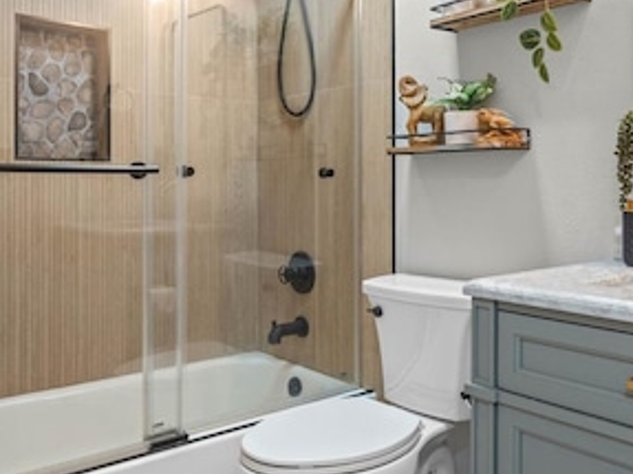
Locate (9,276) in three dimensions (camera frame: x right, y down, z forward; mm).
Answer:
(-987, 118, 2171)

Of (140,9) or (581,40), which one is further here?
(140,9)

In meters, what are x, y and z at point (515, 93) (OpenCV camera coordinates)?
(0.57, -0.42, 1.86)

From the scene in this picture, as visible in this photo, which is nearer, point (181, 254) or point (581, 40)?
point (581, 40)

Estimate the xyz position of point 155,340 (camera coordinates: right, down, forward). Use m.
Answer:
(-0.52, 0.32, 2.17)

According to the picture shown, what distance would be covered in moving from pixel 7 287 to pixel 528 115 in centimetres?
170

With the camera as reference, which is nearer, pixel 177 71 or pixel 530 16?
pixel 530 16

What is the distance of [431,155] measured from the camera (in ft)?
6.96

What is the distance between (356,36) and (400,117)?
383 millimetres

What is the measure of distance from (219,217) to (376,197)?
1.82 feet

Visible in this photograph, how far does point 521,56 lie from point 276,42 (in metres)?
0.95

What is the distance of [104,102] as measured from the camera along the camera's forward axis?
7.08 ft

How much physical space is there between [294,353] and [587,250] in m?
1.15

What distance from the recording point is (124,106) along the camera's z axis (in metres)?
2.14

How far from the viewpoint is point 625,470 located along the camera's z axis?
1.11 meters

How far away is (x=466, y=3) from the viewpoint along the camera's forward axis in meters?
1.83

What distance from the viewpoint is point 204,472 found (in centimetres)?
199

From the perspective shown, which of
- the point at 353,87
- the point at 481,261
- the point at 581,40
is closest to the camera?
the point at 581,40

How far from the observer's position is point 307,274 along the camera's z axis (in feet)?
8.06

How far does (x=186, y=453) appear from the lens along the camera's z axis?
196cm

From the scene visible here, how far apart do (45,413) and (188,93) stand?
3.70 feet

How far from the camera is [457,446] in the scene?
204cm

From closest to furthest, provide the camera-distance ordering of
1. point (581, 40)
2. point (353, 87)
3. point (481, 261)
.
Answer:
1. point (581, 40)
2. point (481, 261)
3. point (353, 87)
